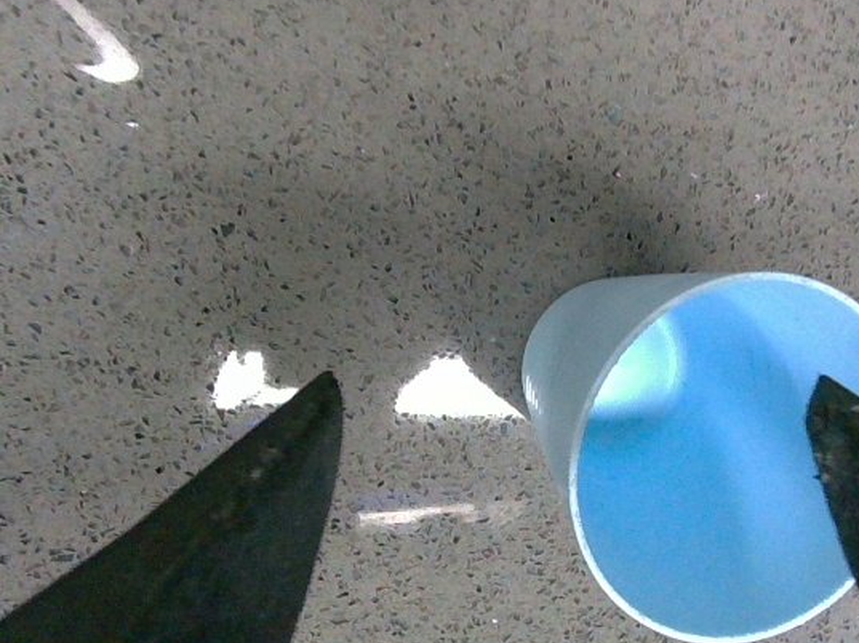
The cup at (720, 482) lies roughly 8.5 cm from the fingertips.
